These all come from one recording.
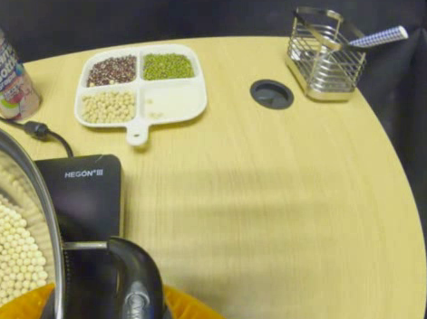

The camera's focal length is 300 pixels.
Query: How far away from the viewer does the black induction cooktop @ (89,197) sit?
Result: approx. 205 millimetres
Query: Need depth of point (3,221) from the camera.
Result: approx. 168 millimetres
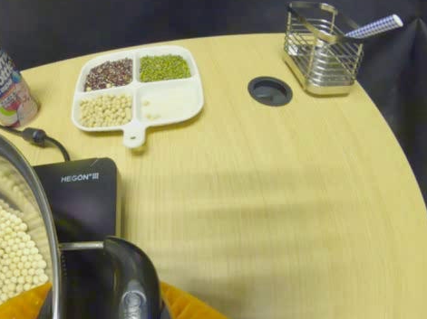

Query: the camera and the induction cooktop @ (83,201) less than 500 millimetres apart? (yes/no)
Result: yes
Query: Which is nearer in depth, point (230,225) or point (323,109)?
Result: point (230,225)
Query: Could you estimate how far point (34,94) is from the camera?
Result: approx. 352 millimetres
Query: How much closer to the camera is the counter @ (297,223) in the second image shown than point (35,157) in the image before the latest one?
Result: 48 millimetres
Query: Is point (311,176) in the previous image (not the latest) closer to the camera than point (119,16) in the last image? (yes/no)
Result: yes
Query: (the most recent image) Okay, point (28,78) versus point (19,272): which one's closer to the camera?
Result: point (19,272)
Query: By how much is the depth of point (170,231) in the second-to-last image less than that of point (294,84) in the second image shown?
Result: 104 millimetres
